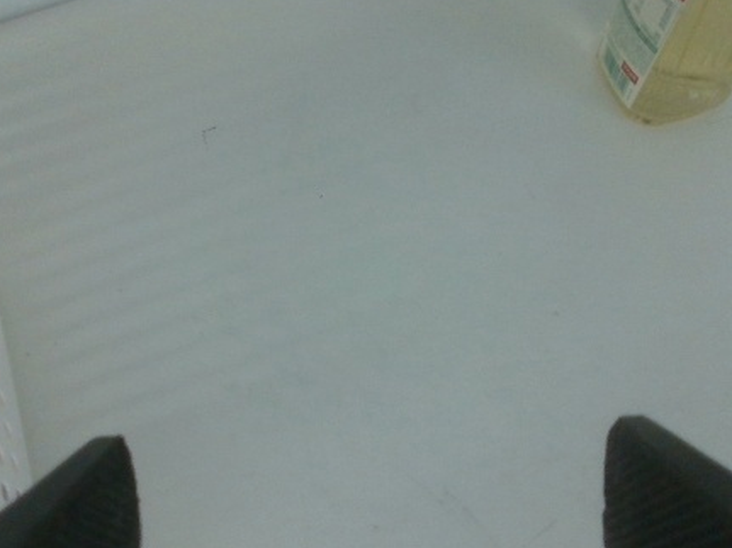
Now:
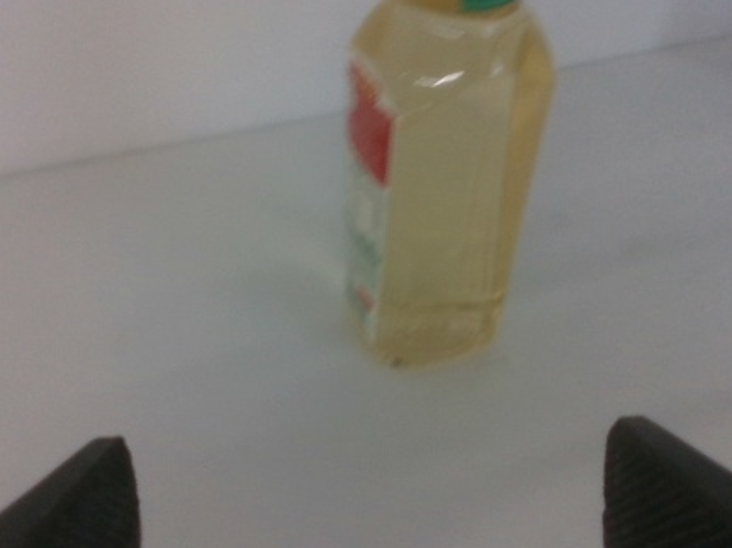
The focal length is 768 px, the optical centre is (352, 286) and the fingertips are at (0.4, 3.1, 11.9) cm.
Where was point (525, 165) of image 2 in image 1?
out of view
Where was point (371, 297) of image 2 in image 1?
[638, 72]
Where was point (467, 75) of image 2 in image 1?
out of view
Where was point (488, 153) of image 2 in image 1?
out of view
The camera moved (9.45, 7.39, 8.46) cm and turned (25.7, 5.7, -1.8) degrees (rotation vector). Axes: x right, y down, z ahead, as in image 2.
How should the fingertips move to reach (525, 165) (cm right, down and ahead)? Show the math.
Match in image 1: out of view, so can't triangulate
Estimated depth ~ 28.9 cm
Right of the camera = (x - centre x) * depth / focal length = (525 - 352) * 28.9 / 768 = 6.5 cm
Down from the camera = (y - centre y) * depth / focal length = (165 - 286) * 28.9 / 768 = -4.6 cm
Offset = (right, down, depth) - fingertips = (6.5, -4.6, 28.9) - (0.4, 3.1, 11.9) = (6.1, -7.7, 17.0) cm
Is that point where the fingertips would close? no
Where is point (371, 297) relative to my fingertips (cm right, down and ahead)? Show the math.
Match in image 1: (638, 72)
Lens distortion: small
With the camera's turn undone = (638, 72) rotated by (-25.7, -5.7, 1.8) degrees = (549, 432)
Shift in x = 549 - 371 = 178 px
Pixels from centre = 549 - 352 = 197 px
Depth = (focal length * move right - pixels from centre * move ahead) / shift = (768 * 9.45 - 197 * 8.46) / 178 = (7257.6 - 1666.62) / 178 = 5590.98 / 178 = 31.4 cm
Right of the camera = (x - centre x) * depth / focal length = (371 - 352) * 31.4 / 768 = 0.8 cm
Down from the camera = (y - centre y) * depth / focal length = (297 - 286) * 31.4 / 768 = 0.4 cm
Offset = (right, down, depth) - fingertips = (0.8, 0.4, 31.4) - (0.4, 3.1, 11.9) = (0.4, -2.7, 19.5) cm
Is that point where the fingertips would close? no
